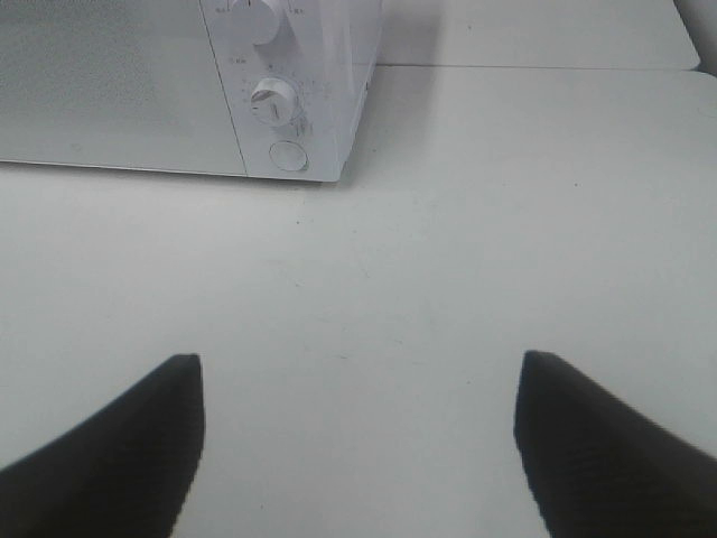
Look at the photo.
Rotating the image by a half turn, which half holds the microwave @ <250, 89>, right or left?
right
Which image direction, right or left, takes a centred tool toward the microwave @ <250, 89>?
left
